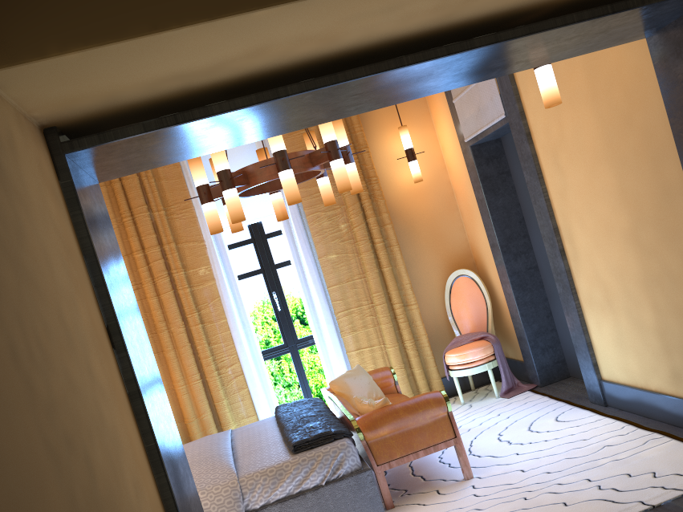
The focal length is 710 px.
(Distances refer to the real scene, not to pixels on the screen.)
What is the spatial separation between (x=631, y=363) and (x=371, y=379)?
6.52 ft

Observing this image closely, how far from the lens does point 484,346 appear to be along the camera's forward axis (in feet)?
20.0

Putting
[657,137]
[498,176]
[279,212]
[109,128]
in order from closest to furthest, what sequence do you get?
[109,128] → [657,137] → [279,212] → [498,176]

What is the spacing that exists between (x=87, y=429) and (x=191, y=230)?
4.79m

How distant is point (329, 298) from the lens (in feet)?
21.5

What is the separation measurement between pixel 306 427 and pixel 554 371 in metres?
2.61

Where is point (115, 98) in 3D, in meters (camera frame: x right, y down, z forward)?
(-0.66, -0.46, 2.13)

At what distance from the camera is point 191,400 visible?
6187 millimetres

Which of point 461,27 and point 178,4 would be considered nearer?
point 178,4

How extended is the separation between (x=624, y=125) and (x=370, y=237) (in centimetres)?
300

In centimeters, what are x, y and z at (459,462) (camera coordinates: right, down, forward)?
(74, 130, 440)

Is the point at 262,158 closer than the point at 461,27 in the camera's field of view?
No

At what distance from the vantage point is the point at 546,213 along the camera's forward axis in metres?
5.01

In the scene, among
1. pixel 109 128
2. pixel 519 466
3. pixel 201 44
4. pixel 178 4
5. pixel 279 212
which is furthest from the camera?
pixel 279 212

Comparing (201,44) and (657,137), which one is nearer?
(201,44)

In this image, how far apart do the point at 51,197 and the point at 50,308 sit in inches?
20.7

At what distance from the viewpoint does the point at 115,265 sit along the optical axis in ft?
8.32

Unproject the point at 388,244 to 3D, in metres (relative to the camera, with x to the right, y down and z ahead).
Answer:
(0.43, -0.11, 6.58)

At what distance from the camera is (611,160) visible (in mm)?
4115

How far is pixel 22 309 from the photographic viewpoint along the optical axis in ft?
4.65

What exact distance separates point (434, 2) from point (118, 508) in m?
1.62

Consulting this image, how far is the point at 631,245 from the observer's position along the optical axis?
4.16 m

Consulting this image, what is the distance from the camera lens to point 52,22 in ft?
5.61
